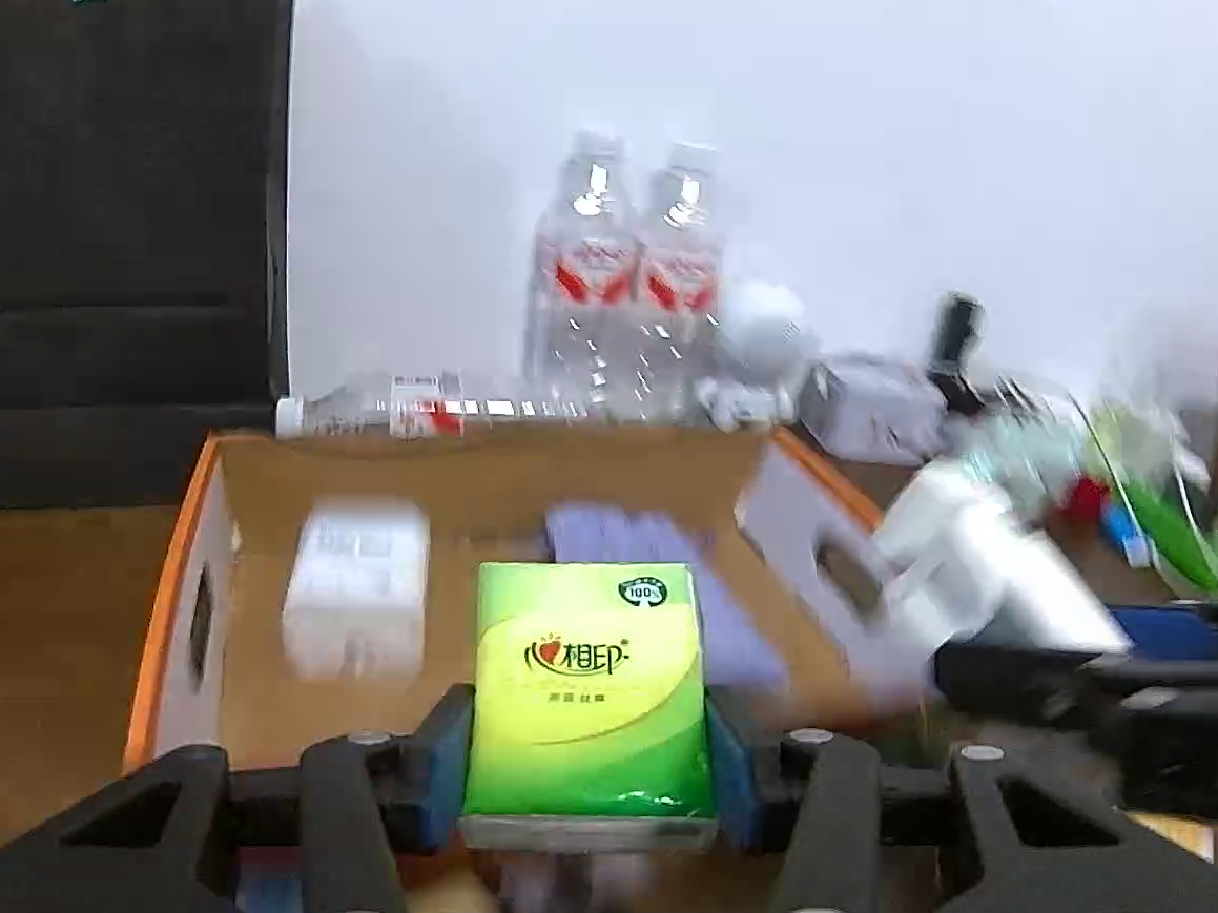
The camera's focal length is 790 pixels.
Looking at a transparency of this image from its reverse side, is the black paper bag located at (95, 225) to the left or right? Right
If the green tissue pack located at (589, 699) is tapped gently on its right side as the camera sees it, so it shifts a bit, are the white pack located at (357, 582) and the green tissue pack located at (589, 699) closer together or further apart afterwards? Closer together
If the image were rotated 180 degrees in its own plane, which side of the white pack located at (357, 582) would the green tissue pack located at (589, 699) be on, right or left? Left
